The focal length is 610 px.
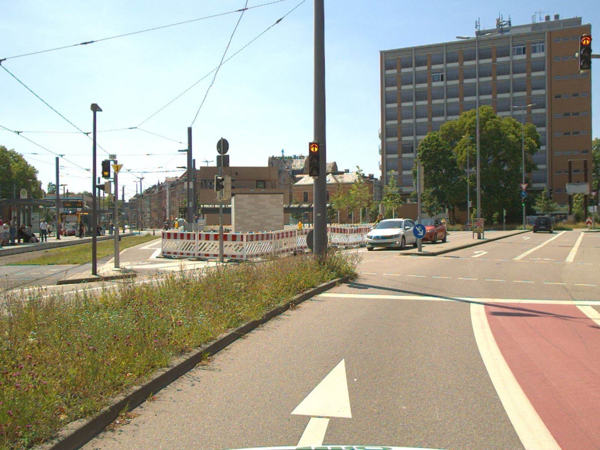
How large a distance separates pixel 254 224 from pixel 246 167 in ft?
126

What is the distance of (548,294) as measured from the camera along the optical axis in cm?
1248

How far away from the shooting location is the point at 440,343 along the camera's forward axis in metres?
7.58

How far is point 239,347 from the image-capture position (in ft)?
24.0

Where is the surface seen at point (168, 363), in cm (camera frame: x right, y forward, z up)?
(-125, 579, -126)

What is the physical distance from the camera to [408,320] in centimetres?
927

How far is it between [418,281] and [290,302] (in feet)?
18.0

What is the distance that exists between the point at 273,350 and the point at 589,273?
1306 cm

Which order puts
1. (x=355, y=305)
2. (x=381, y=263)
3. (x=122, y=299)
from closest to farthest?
(x=122, y=299)
(x=355, y=305)
(x=381, y=263)

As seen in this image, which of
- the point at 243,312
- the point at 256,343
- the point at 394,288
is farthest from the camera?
the point at 394,288

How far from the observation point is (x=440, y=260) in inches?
856

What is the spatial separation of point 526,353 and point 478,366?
105 cm

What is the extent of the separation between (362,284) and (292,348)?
6961mm

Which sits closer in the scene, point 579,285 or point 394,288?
point 394,288

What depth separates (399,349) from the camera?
23.8 ft

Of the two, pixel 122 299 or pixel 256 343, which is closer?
pixel 256 343

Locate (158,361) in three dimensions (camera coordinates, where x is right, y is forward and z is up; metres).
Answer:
(-1.33, 5.73, -1.22)

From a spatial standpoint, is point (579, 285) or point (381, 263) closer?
point (579, 285)

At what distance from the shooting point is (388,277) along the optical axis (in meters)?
15.8

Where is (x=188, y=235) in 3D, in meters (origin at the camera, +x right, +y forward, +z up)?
(-4.52, 24.56, -0.39)

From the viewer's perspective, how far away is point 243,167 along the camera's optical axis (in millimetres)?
71019

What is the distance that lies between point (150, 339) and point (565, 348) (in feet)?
16.0

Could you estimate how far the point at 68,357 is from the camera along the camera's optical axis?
5.10m
